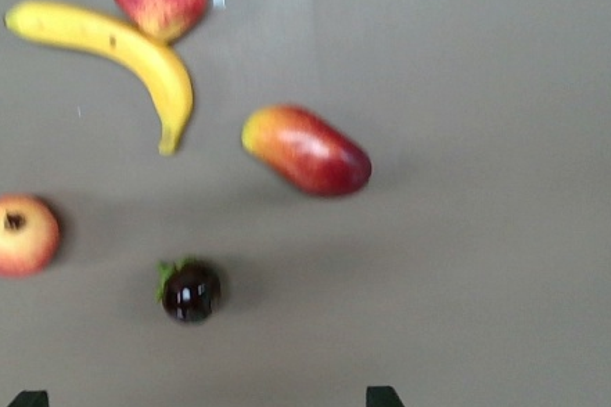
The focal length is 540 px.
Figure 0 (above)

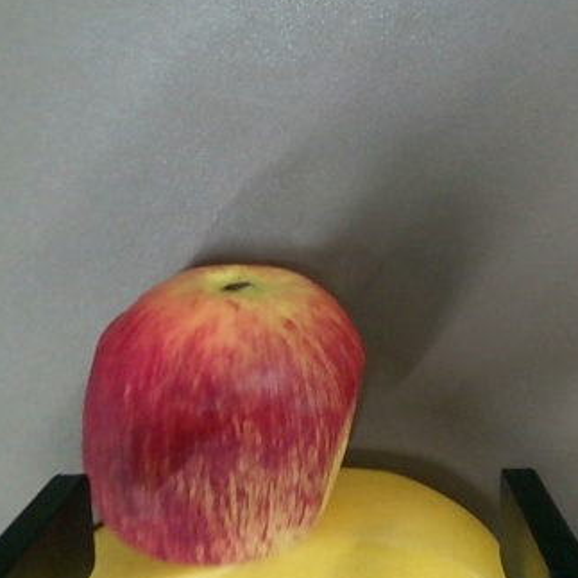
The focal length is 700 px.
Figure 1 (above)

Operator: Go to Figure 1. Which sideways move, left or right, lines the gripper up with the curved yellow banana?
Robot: right
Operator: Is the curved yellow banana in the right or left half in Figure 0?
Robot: left
